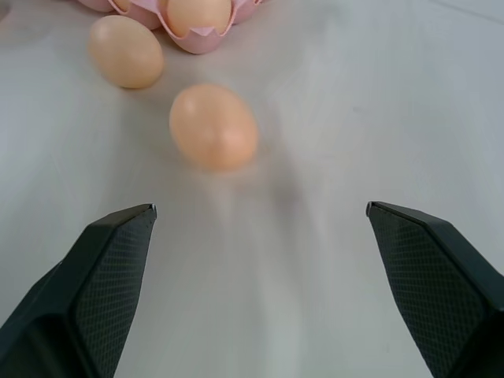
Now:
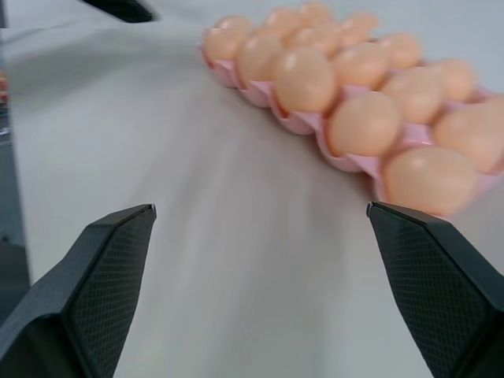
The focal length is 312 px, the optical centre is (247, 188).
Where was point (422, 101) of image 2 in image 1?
out of view
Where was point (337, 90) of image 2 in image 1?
out of view
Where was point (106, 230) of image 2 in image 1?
on the gripper
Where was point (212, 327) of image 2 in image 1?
[87, 176]
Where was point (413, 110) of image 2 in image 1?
out of view
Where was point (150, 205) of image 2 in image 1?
on the gripper
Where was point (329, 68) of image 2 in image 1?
out of view
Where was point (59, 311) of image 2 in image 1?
on the gripper
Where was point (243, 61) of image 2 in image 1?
out of view
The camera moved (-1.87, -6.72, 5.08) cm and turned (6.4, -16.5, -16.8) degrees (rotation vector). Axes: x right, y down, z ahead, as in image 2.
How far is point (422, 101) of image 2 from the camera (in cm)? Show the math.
In image 1: out of view, so can't triangulate
Depth by eye ≈ 18.5 cm
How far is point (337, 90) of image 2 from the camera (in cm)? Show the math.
In image 1: out of view, so can't triangulate
Depth by eye ≈ 19.8 cm
